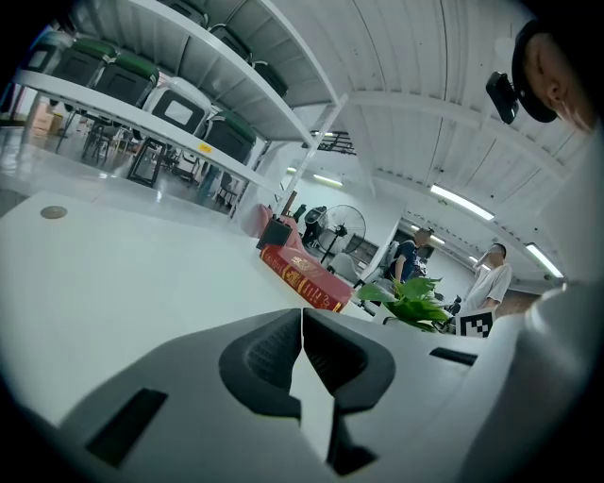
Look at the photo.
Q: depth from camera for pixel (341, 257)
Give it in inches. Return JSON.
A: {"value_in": 70.0}
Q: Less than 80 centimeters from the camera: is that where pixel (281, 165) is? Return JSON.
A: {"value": false}
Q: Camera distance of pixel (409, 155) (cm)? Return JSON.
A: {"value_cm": 207.8}
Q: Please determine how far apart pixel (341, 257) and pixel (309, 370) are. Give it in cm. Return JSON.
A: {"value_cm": 170.3}
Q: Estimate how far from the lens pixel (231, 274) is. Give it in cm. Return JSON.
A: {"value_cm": 27.9}
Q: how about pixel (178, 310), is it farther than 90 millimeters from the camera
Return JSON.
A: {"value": true}
